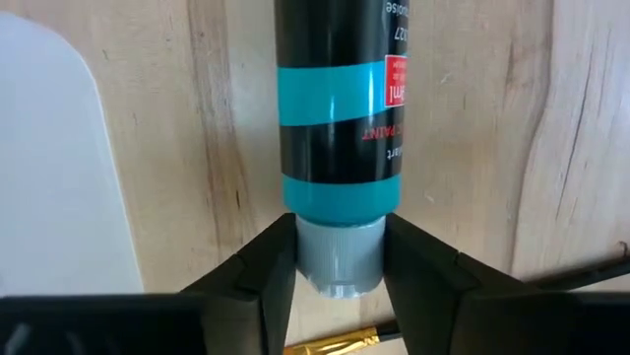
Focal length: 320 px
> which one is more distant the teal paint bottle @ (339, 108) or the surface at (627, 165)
the surface at (627, 165)
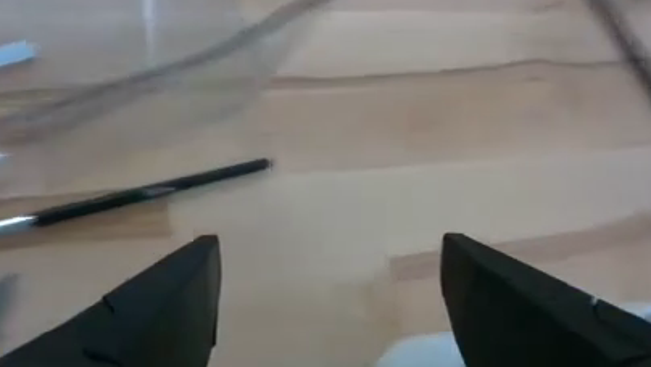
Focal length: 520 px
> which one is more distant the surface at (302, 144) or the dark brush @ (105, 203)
the surface at (302, 144)
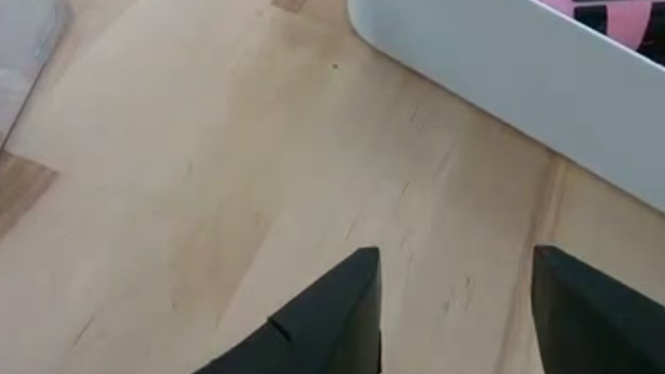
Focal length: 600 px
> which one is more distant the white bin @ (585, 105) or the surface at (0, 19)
the surface at (0, 19)
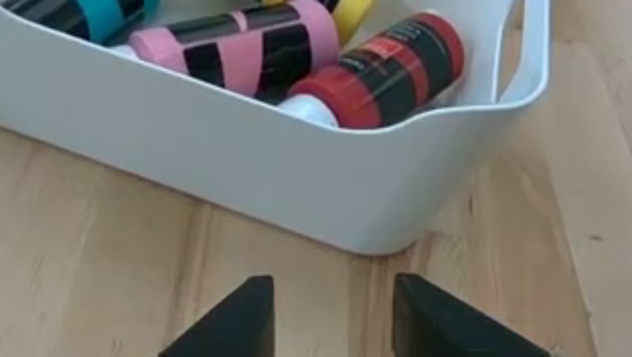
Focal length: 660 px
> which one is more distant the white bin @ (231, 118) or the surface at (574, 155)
the surface at (574, 155)
